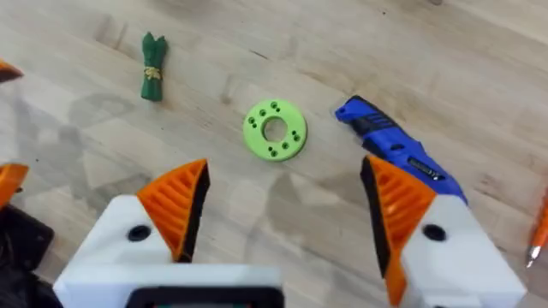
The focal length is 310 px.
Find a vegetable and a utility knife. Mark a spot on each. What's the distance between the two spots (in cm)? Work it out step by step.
Vegetable: pixel (152, 67), depth: about 46.7 cm
Utility knife: pixel (385, 141), depth: about 40.4 cm
Offset across the image: about 34.4 cm
Depth offset = 46.7 - 40.4 = 6.3 cm
Straight-line distance = sqrt(offset across the image^2 + depth offset^2) = sqrt(34.4^2 + 6.3^2) = 35.0 cm
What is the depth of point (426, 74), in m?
0.45
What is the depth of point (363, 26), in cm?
46.2
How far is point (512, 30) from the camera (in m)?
0.44
